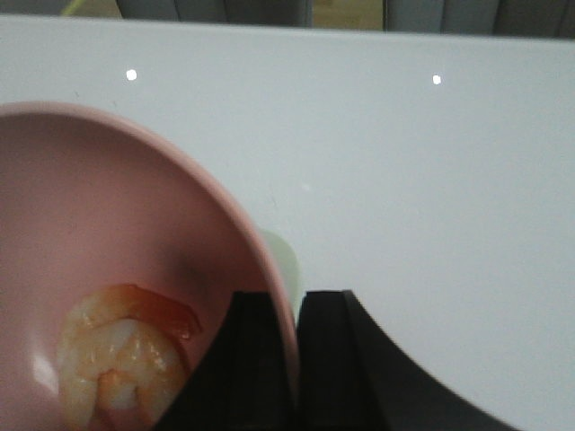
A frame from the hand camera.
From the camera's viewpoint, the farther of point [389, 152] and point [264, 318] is point [389, 152].
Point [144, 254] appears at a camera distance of 14.8 cm.
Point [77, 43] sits 60.2 cm from the camera.
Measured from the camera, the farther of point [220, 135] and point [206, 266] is point [220, 135].
